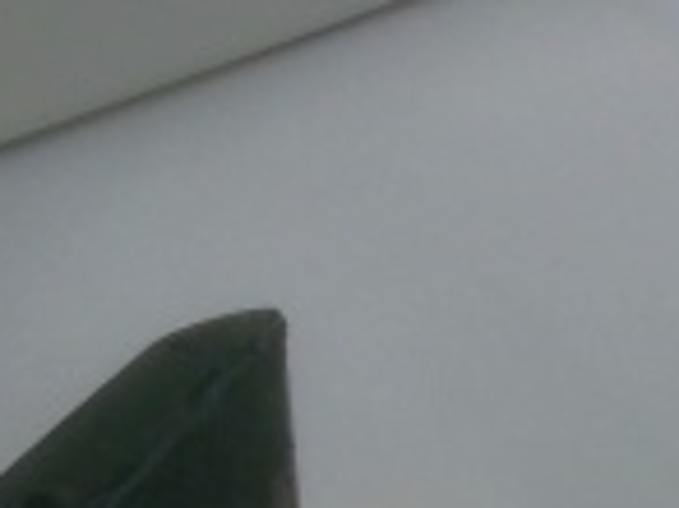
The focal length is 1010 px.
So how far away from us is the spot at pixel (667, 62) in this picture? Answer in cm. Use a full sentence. The spot at pixel (667, 62) sits 34.0 centimeters from the camera.
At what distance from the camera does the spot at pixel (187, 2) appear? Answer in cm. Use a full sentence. The camera is separated from the spot at pixel (187, 2) by 34.9 centimeters.
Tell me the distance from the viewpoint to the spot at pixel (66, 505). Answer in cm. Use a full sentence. In this image, the depth of the spot at pixel (66, 505) is roughly 6.9 centimeters.
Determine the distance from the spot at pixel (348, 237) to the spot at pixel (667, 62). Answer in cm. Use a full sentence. Measured in 3D, the distance from the spot at pixel (348, 237) to the spot at pixel (667, 62) is 13.3 centimeters.
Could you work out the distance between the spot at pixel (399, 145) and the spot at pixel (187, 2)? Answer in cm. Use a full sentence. The actual distance between the spot at pixel (399, 145) and the spot at pixel (187, 2) is close to 8.4 centimeters.
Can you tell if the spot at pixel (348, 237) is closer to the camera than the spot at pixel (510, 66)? Yep.
